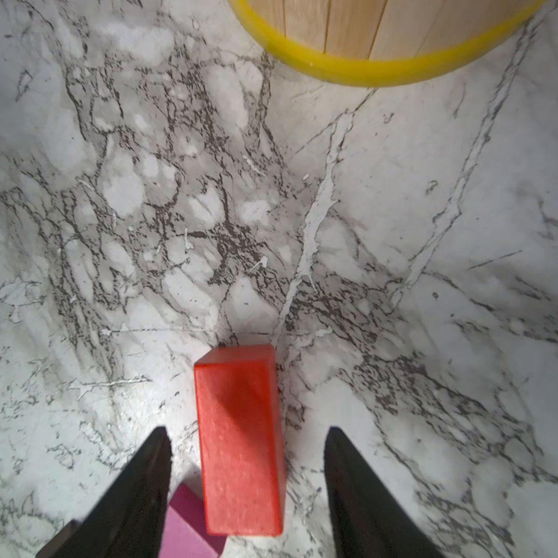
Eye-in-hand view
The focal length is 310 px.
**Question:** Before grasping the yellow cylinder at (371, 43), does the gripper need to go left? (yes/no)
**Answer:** no

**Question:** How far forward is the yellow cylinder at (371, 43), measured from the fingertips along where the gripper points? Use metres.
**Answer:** 0.077 m

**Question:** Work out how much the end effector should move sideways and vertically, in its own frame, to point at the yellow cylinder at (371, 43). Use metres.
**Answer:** 0.048 m right, then 0.105 m up

